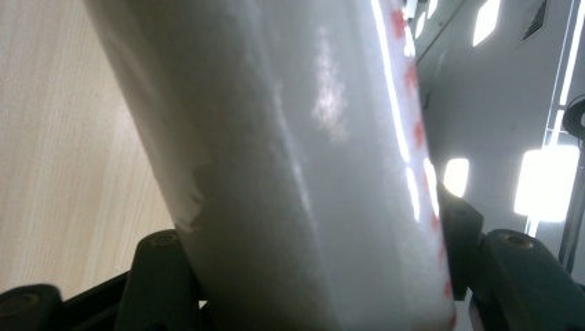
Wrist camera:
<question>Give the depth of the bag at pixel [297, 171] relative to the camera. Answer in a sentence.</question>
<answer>The photo places the bag at pixel [297, 171] at a depth of 5.5 centimetres.</answer>
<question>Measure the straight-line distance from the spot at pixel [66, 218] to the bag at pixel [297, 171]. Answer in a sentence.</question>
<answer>Taking depth into account, the spot at pixel [66, 218] and the bag at pixel [297, 171] are 19.8 centimetres apart.</answer>
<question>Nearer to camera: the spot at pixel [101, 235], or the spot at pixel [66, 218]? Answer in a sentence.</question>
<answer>Weighing the spot at pixel [101, 235] against the spot at pixel [66, 218] for camera distance, the nearer is the spot at pixel [66, 218].</answer>
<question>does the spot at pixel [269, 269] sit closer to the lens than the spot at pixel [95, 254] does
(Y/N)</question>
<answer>Y</answer>
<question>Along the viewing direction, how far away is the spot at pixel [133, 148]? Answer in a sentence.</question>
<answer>The scene depth at the spot at pixel [133, 148] is 23.5 centimetres.</answer>
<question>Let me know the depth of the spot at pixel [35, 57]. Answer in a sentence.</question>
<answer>The estimated depth of the spot at pixel [35, 57] from the camera is 14.8 centimetres.</answer>
